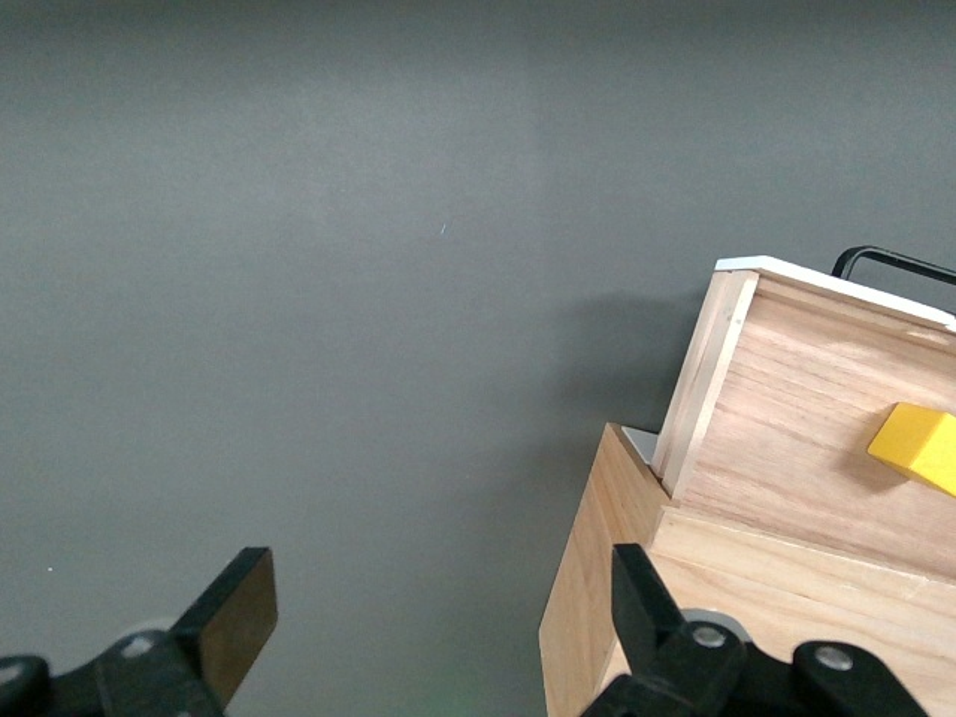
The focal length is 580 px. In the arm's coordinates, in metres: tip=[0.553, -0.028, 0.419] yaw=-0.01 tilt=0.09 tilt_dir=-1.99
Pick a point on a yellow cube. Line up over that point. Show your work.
Yellow cube: at (914, 441)
Where the gripper would land: (488, 352)
Gap right in the picture: about 0.322 m
Gap up in the picture: about -0.047 m
Picture right, in the arm's axes = (cos(yaw), sin(yaw)) = (cos(-0.01), sin(-0.01)) = (1.000, -0.010)
Picture up, in the arm's axes = (-sin(yaw), cos(yaw)) = (0.010, 1.000)
Move = gap right * picture right + gap up * picture up = 0.322 * (1.000, -0.010) + (-0.047) * (0.010, 1.000) = (0.322, -0.050) m
Target = tip + move = (0.553, -0.028) + (0.322, -0.050) = (0.875, -0.078) m
Distance to move = sqrt(0.322^2 + (-0.050)^2) = 0.326 m
Lined up before moving (within 0.02 m)? 0.326 >= 0.02, so no
